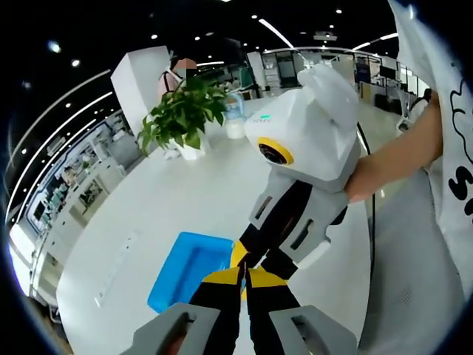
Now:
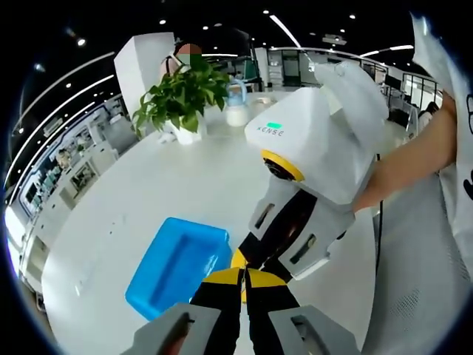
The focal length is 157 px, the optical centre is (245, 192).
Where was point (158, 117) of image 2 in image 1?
[162, 137]
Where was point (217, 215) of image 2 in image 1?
[224, 227]
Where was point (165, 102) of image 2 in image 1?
[167, 123]
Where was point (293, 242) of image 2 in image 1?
moved
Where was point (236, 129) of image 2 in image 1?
[237, 141]
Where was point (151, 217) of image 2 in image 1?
[165, 232]
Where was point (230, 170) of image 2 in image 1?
[234, 184]
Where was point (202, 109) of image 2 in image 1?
[202, 126]
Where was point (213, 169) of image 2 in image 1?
[218, 184]
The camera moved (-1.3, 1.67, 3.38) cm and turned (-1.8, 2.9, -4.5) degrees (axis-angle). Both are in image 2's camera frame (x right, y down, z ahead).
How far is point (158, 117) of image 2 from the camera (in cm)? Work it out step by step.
Match in image 1: (162, 137)
Lens distortion: too large to triangulate
Depth ≈ 42.6 cm
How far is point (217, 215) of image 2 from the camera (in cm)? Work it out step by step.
Match in image 1: (224, 227)
Lens distortion: small
Without the rotation = (224, 227) rotated by (1.8, -2.9, 4.5) degrees = (214, 220)
Shift in y = 220 − 215 = 5 px, too small to triangulate
Depth ≈ 30.5 cm
